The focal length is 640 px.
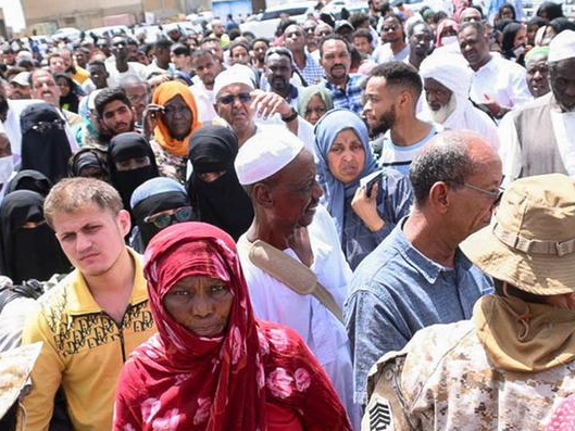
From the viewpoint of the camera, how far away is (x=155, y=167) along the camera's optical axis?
4319mm

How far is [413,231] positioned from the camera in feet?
7.04

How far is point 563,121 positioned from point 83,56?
1448cm

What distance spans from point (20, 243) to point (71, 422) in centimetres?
136

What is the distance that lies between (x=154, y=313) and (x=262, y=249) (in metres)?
0.61

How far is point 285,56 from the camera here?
654cm

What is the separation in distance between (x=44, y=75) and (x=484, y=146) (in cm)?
606

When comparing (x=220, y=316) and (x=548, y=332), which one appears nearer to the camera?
(x=548, y=332)

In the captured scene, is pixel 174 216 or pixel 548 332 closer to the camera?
pixel 548 332

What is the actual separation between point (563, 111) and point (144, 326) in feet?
8.37

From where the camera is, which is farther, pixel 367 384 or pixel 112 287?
pixel 112 287

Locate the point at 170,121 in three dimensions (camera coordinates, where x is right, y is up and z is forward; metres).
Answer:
(-0.89, 0.73, 4.94)

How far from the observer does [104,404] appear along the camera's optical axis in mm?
2399

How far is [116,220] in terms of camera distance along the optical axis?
2.64m

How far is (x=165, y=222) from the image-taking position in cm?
331

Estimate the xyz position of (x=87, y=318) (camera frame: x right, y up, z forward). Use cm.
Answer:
(-73, -38, 241)

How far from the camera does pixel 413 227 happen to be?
7.08 ft

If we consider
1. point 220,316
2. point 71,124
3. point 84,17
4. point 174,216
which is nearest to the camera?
point 220,316

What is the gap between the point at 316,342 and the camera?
8.47 feet

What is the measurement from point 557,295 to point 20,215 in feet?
9.36

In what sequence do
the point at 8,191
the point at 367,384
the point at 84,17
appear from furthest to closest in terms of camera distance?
the point at 84,17
the point at 8,191
the point at 367,384

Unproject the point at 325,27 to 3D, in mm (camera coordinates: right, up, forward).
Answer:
(700, 3439, 11548)

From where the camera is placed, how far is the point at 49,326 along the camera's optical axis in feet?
7.79
